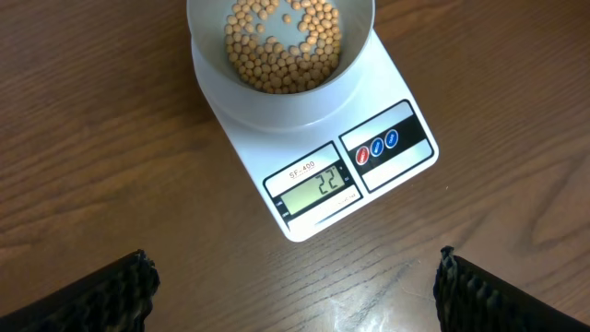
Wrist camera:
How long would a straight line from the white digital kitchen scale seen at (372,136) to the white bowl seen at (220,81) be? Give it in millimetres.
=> Approximately 130 mm
